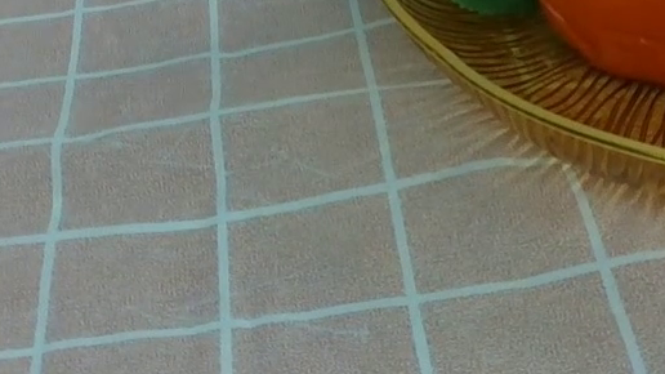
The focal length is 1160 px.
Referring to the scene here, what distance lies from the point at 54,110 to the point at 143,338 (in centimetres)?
9.8

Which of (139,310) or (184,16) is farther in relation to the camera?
(184,16)

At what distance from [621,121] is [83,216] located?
0.150 meters

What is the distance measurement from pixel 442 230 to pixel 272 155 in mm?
56

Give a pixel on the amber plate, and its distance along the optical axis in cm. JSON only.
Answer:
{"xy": [636, 148], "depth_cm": 28.9}

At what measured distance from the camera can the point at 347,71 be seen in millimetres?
351

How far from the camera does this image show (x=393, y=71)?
1.143ft

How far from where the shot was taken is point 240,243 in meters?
0.305

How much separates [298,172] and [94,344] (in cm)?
7.5

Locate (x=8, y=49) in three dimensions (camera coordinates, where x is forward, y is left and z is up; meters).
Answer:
(0.379, 0.106, 0.045)

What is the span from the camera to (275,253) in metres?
0.301

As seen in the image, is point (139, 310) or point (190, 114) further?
point (190, 114)

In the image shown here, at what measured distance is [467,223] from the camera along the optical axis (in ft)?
0.994

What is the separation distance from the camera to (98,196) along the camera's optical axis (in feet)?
1.056

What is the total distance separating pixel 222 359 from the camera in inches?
10.95

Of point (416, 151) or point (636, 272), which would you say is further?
point (416, 151)

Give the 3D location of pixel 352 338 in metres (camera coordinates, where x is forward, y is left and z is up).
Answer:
(0.280, -0.005, -0.037)

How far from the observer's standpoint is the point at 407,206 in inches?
12.17
